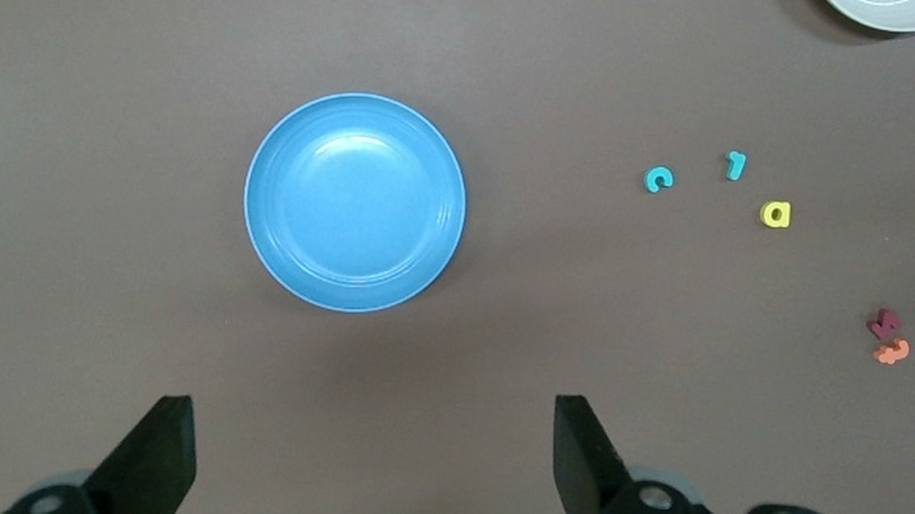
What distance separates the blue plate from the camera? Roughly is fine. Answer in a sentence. The camera is 57 cm from the blue plate.
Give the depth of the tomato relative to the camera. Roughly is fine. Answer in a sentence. I don't see any tomato in this image.
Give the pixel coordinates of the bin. I don't see the bin anywhere in the frame.
